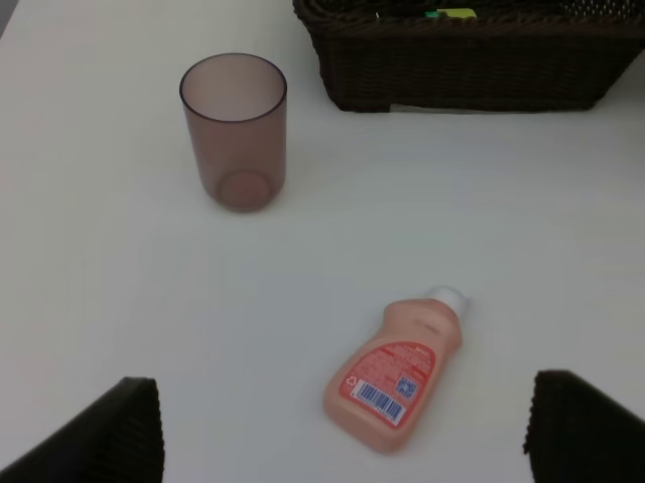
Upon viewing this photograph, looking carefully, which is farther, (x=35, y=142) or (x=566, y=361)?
(x=35, y=142)

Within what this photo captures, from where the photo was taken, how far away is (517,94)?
0.52m

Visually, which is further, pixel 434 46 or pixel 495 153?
pixel 495 153

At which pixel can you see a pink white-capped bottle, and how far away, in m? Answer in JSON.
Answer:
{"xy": [398, 373], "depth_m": 0.362}

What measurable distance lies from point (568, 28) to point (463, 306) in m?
0.22

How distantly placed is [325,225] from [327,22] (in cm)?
14.7

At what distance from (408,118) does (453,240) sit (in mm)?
132

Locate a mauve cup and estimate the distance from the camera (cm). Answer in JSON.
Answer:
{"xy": [234, 132], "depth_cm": 38.5}

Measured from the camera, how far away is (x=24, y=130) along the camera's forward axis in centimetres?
50.0

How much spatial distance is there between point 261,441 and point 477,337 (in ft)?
0.52

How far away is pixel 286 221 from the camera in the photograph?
18.20 inches

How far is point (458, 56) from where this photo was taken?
47.2 cm

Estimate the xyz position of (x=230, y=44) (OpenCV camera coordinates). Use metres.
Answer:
(-0.091, -0.188, 0.574)

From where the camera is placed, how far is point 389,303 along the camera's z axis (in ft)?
1.39

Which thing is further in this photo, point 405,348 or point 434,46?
point 434,46

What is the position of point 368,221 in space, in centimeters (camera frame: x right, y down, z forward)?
(3.1, -1.8, 46.6)

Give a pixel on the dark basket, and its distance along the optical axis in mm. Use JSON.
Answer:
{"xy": [474, 70], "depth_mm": 488}

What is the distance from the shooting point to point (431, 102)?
1.715 ft

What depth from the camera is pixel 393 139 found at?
1.695 feet

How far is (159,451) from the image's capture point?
0.401 feet
